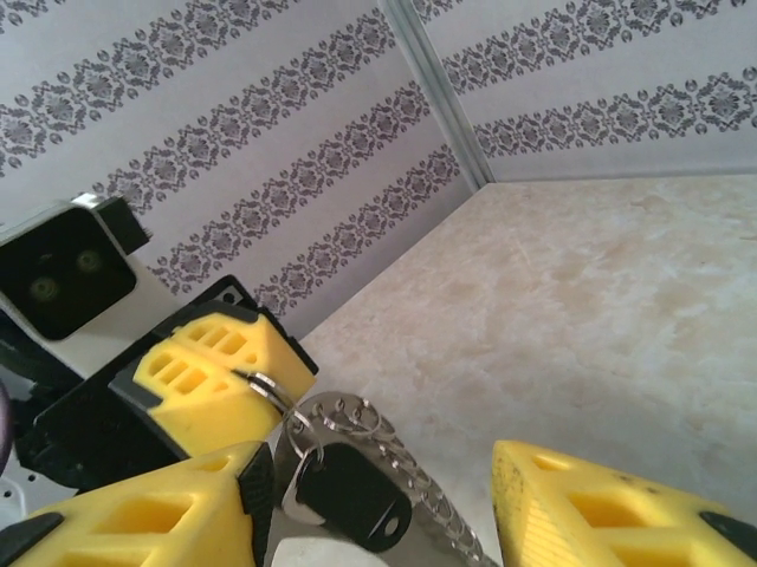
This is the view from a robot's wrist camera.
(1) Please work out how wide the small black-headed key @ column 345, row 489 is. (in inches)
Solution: ~0.9 inches
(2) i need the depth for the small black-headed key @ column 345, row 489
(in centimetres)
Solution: ~14.4 centimetres
